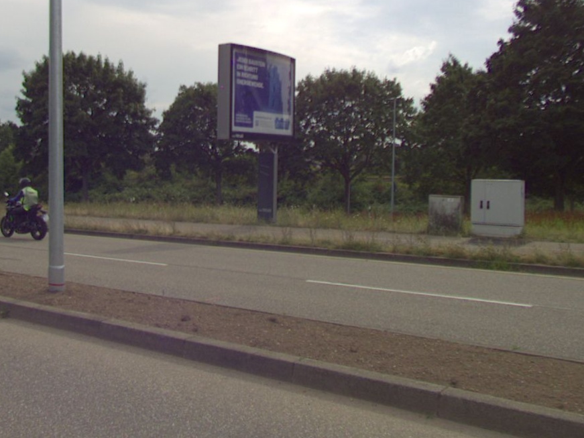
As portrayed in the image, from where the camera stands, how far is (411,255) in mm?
14122

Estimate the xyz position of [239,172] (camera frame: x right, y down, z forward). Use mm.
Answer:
(-4304, -3662, 54445)

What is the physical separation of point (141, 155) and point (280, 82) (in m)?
30.5

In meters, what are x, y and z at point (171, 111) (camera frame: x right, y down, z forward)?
(-9.90, -8.59, 53.88)

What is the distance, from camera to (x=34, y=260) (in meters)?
12.2

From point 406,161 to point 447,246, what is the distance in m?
45.7

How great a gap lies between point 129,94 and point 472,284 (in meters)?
42.8

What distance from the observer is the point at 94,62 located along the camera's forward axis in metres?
52.8

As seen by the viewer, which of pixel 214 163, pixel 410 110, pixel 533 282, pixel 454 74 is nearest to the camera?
pixel 533 282

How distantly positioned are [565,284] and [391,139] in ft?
153

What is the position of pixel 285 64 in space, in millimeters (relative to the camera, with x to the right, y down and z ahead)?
(-251, -5010, 22407)

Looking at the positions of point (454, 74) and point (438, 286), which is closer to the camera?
point (438, 286)

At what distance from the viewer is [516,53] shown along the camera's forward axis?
150ft

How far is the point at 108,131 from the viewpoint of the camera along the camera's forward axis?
48.2 metres

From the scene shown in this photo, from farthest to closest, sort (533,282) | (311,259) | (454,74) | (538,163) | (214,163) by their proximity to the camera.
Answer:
(454,74) > (214,163) > (538,163) > (311,259) > (533,282)

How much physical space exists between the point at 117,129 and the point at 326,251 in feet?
121

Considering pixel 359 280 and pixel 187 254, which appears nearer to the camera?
pixel 359 280

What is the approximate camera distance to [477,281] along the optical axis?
36.9 ft

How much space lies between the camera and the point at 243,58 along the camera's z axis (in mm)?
20359

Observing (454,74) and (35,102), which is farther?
(454,74)

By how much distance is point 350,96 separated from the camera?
5562 centimetres

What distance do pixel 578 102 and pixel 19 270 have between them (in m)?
36.8

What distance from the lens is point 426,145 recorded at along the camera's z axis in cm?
6334
